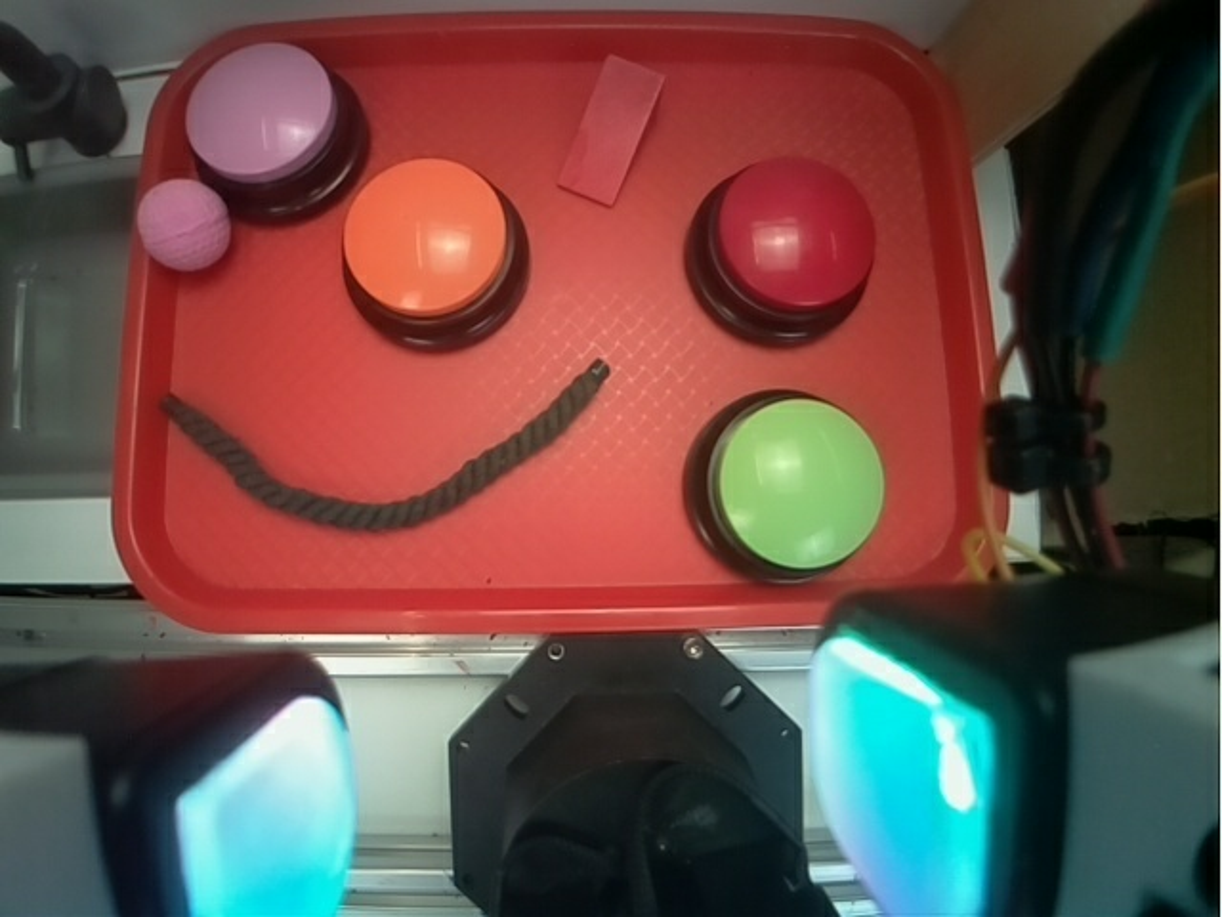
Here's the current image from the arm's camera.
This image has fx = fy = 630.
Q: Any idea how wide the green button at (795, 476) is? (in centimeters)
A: 7cm
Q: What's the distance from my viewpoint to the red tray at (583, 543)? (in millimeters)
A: 288mm
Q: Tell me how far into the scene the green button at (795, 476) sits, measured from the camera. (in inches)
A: 10in
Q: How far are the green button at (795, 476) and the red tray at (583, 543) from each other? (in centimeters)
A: 10cm
